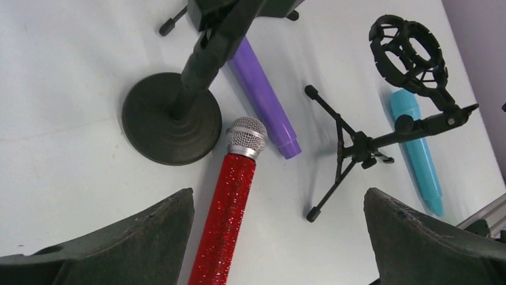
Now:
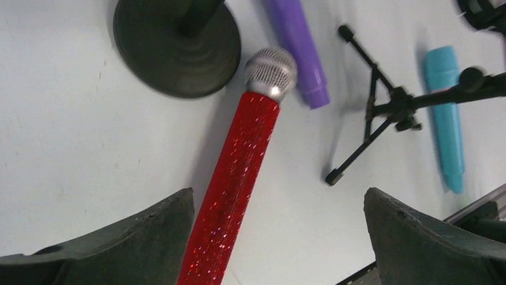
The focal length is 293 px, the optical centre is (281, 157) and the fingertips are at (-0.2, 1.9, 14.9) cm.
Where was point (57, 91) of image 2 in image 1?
[83, 172]
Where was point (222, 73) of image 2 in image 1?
[208, 141]
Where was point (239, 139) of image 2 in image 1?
[224, 193]
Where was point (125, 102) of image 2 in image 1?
[132, 174]
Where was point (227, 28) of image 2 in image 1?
[208, 107]
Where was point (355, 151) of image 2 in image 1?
[329, 190]
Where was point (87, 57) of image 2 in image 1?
[104, 144]
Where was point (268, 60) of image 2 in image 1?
[241, 128]
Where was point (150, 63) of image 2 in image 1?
[150, 142]
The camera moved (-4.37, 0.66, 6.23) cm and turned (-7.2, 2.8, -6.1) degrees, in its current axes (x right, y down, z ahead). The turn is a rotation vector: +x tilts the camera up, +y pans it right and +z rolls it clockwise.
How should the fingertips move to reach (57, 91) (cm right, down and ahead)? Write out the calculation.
In image 1: (83, 172)
Lens distortion: small
With the camera's turn undone = (83, 172) rotated by (7.2, -2.8, 6.1) degrees = (62, 112)
Shift in y = 112 − 91 = 21 px
Pixels from centre = 112 − 157 = -45 px
Depth = (focal length × move down − pixels from centre × move ahead) ÷ shift = (293 × 0.66 − (-45) × 6.23) ÷ 21 = (193.38 − (-280.35)) ÷ 21 = 473.73 ÷ 21 = 22.6 cm
Right of the camera ≈ -17.5 cm
Down from the camera ≈ -5.2 cm
From the fingertips = (right, down, depth) − fingertips = (-17.5, -5.2, 22.6) − (-0.2, 1.9, 14.9) = (-17.3, -7.1, 7.7) cm
Between the fingers? no
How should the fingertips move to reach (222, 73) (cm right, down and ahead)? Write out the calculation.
In image 1: (208, 141)
Lens distortion: small
With the camera's turn undone = (208, 141) rotated by (7.2, -2.8, 6.1) degrees = (195, 94)
Shift in x = 195 − 222 = -27 px
Pixels from centre = 195 − 281 = -86 px
Depth = (focal length × move right − pixels from centre × move ahead) ÷ shift = (293 × (-4.37) − (-86) × 6.23) ÷ (-27) = (-1280.41 − (-535.78)) ÷ (-27) = -744.63 ÷ (-27) = 27.6 cm
Right of the camera = (x − centre x) × depth ÷ focal length = (222 − 281) × 27.6 ÷ 293 = -5.6 cm
Down from the camera = (y − centre y) × depth ÷ focal length = (73 − 157) × 27.6 ÷ 293 = -7.9 cm
From the fingertips = (right, down, depth) − fingertips = (-5.6, -7.9, 27.6) − (-0.2, 1.9, 14.9) = (-5.4, -9.8, 12.7) cm
Between the fingers? no
